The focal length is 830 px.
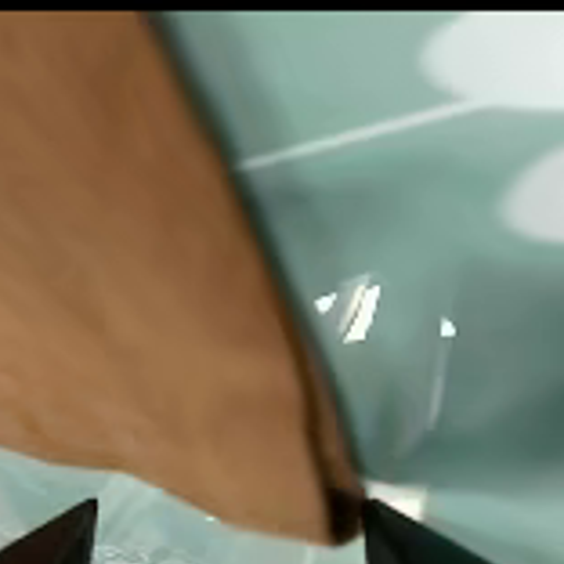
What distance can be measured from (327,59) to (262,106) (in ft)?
0.05

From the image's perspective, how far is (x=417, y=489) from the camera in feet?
0.58

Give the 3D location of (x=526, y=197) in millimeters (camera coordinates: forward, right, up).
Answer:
(121, 34, 12)

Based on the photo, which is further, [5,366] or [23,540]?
[5,366]

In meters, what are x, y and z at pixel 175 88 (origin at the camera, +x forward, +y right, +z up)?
(0.135, -0.017, 0.031)

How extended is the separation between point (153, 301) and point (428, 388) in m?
0.06

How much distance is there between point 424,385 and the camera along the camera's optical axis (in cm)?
15.5

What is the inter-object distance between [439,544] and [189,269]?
2.87 inches

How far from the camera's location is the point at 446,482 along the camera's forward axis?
17.1 cm

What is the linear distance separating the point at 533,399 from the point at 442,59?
63mm

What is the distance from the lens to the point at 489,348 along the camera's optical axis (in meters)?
0.14

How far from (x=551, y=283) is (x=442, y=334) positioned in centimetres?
2.3

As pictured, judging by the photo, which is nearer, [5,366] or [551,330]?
[551,330]

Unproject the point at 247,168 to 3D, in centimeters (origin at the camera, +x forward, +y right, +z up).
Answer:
(14.1, -0.6, 1.9)

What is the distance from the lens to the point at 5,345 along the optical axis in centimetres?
21.3

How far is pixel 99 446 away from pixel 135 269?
0.08m

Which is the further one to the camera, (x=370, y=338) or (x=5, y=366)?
(x=5, y=366)

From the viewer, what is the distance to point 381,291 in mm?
145

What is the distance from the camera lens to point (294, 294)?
0.16 m

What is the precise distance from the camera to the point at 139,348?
186 mm

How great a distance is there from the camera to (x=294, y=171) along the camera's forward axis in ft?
0.45
